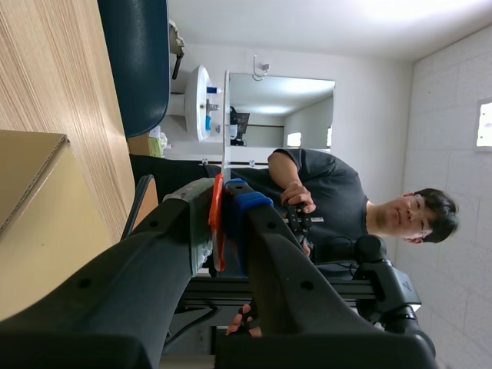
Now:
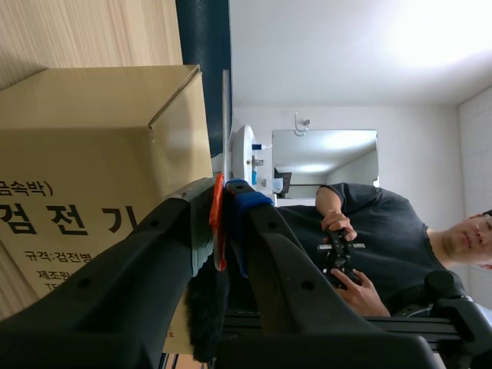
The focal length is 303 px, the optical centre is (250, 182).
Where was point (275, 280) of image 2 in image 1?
on the gripper
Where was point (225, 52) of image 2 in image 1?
[159, 12]
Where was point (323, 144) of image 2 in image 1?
[282, 88]
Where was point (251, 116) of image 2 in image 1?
[206, 55]
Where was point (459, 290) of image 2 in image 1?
[382, 255]
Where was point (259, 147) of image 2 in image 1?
[214, 90]
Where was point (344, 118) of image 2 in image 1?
[304, 65]
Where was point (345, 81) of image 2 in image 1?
[308, 26]
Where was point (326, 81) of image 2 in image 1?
[288, 24]
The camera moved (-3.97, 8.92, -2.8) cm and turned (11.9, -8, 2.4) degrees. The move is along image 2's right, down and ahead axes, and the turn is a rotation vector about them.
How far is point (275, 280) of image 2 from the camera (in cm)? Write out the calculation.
In image 1: it moves with the camera, so can't triangulate
Depth by eye ≈ 7.2 cm
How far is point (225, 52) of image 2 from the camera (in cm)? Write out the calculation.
In image 1: (159, 12)
Lens distortion: small
With the camera's turn undone = (159, 12) rotated by (-11.9, 8, -2.4) degrees = (204, 93)
Disparity in y = 93 − 52 = 41 px
Pixels from centre = 93 − 182 = -89 px
Depth = (focal length × move down − pixels from centre × move ahead) ÷ disparity = (303 × 8.92 − (-89) × (-2.8)) ÷ 41 = (2702.76 − 249.2) ÷ 41 = 2453.56 ÷ 41 = 59.8 cm
